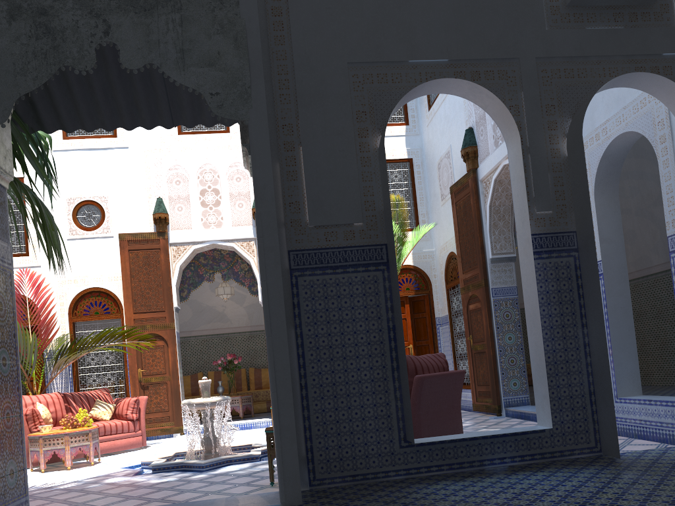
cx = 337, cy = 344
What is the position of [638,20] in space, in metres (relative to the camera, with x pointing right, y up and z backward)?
(1.55, 1.67, -2.97)

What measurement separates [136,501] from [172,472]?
0.96 metres

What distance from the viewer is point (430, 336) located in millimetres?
7551

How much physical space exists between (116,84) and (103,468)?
9.89ft

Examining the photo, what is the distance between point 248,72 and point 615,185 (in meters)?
2.72

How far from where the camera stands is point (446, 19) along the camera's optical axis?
2.84 metres

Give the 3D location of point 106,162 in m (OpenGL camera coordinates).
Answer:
(-2.86, 2.25, -7.15)

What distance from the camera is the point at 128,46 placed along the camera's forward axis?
237 cm

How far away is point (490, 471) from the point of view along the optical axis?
2.66 metres

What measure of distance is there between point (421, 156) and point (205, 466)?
5.24m

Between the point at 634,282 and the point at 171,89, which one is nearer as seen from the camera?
the point at 171,89

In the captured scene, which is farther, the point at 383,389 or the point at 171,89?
the point at 171,89

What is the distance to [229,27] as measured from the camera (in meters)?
2.43

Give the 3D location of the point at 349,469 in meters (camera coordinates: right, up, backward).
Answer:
(0.05, -0.58, -2.66)

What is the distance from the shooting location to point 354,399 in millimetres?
2684

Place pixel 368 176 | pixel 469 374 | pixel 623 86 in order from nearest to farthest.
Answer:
1. pixel 368 176
2. pixel 623 86
3. pixel 469 374

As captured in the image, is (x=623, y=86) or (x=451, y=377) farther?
(x=451, y=377)

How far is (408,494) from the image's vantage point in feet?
7.69

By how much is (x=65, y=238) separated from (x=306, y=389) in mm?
5610

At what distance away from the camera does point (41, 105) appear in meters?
3.15

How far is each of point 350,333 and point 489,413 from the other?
12.7 ft

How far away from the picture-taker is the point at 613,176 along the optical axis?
390 cm

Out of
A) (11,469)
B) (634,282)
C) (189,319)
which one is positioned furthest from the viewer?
(189,319)
